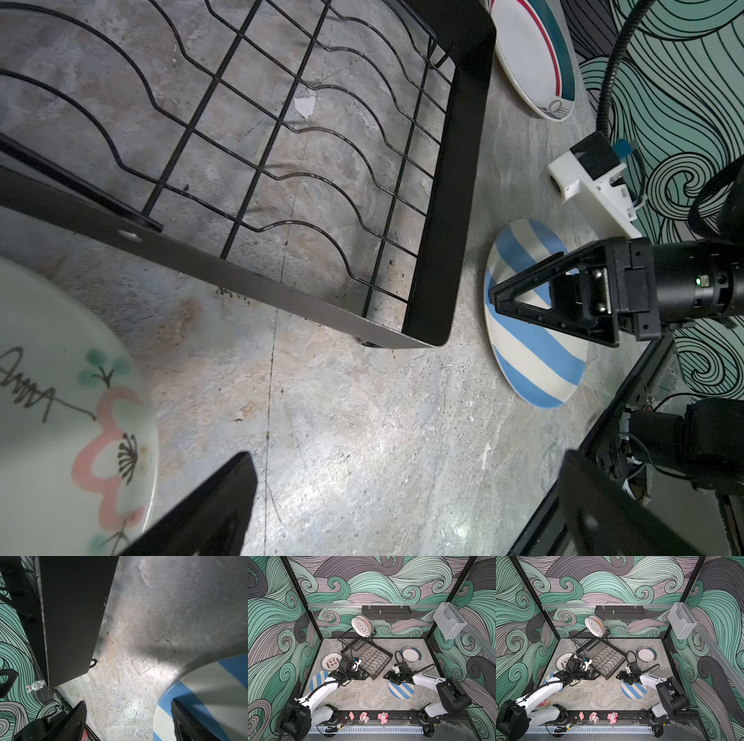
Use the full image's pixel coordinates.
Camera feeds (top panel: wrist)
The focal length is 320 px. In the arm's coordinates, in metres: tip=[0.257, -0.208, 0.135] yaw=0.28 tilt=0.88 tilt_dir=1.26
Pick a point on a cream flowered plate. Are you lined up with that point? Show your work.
Cream flowered plate: at (38, 384)
Going straight down, the gripper lands at: (289, 412)
Error right in the image ≈ -0.108 m
Error up in the image ≈ 0.021 m
Image right, in the arm's axes = (cos(yaw), sin(yaw)) = (cos(0.28), sin(0.28)) = (0.961, 0.276)
Image up, in the arm's axes = (-sin(yaw), cos(yaw)) = (-0.276, 0.961)
Move = error right · image right + error up · image up = -0.108 · (0.961, 0.276) + 0.021 · (-0.276, 0.961) = (-0.110, -0.010) m
New position = tip + move = (0.257, -0.208) + (-0.110, -0.010) = (0.147, -0.218) m
Distance to move = √((-0.110)² + (-0.010)²) = 0.110 m
Lined up (within 0.02 m)? 0.110 ≥ 0.02, so no
